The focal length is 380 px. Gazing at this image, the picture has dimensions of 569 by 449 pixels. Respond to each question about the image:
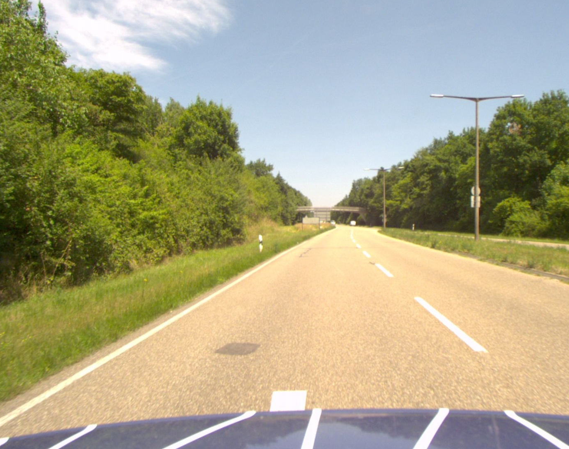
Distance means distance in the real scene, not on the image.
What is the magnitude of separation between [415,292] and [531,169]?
4347cm

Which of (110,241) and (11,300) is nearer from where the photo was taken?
(11,300)

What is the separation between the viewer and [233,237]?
27.1m

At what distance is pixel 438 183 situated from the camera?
5758cm

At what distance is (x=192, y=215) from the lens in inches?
806

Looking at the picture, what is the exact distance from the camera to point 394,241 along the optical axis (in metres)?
29.5

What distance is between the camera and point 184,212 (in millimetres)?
19388

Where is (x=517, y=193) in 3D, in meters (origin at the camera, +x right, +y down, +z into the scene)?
(29.13, -3.78, 44.09)

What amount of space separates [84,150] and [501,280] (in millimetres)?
14595

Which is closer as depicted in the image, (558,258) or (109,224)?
(109,224)

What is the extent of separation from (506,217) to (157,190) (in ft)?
119

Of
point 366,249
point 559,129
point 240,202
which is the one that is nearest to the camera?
point 366,249

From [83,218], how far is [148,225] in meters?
5.48

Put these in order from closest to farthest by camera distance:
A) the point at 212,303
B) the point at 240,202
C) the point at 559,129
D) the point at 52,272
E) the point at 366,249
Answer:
the point at 212,303 < the point at 52,272 < the point at 366,249 < the point at 240,202 < the point at 559,129

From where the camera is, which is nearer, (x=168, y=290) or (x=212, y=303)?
(x=212, y=303)

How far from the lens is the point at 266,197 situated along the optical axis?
156 ft

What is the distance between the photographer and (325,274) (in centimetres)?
1159

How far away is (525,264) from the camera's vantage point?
38.3 ft

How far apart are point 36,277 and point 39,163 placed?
2.79m

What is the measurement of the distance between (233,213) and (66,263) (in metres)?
13.7

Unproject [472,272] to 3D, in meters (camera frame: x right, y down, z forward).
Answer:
(5.96, 1.51, 11.31)

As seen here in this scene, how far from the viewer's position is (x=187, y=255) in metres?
18.9

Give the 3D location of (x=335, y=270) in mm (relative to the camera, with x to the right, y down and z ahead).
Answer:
(1824, 1586, 12969)
